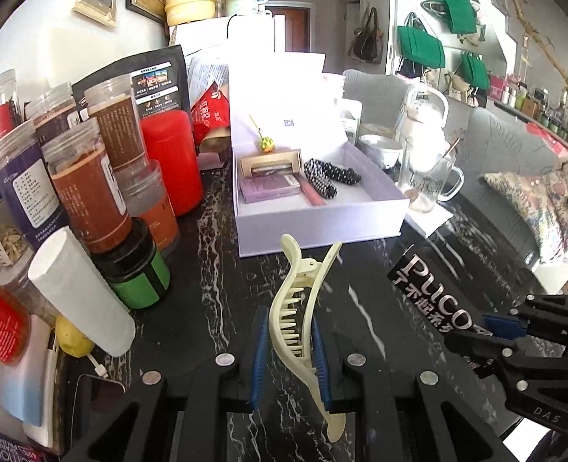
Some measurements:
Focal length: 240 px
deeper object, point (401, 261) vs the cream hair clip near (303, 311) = point (401, 261)
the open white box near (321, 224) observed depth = 27.9 cm
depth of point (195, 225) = 33.5 cm
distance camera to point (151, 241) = 21.9 cm
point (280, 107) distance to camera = 44.8 cm
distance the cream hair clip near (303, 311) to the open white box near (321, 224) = 17.1 cm
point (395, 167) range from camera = 48.6 cm
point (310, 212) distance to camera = 26.5 cm
